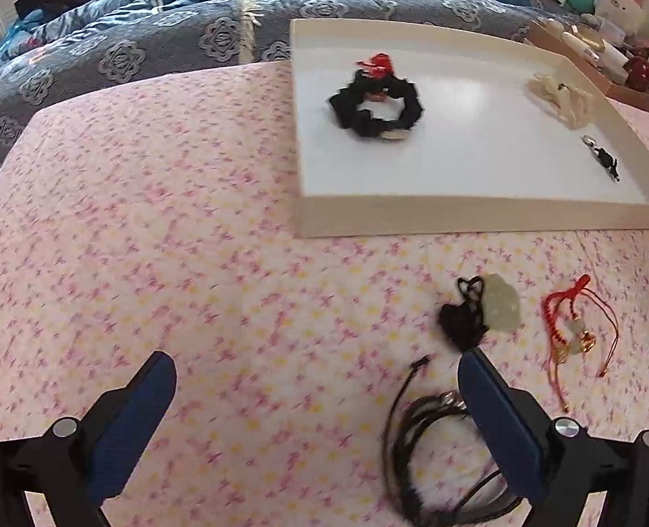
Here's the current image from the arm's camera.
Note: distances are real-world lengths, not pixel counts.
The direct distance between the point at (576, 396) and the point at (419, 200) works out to 13.7 centimeters.
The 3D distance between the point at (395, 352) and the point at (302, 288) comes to 5.4 centimeters.
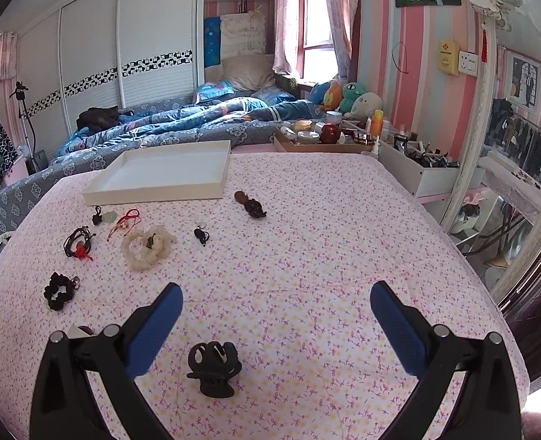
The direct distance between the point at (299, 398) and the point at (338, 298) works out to 12.8 centimeters.
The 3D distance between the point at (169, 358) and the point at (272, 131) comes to 86.8 centimeters.
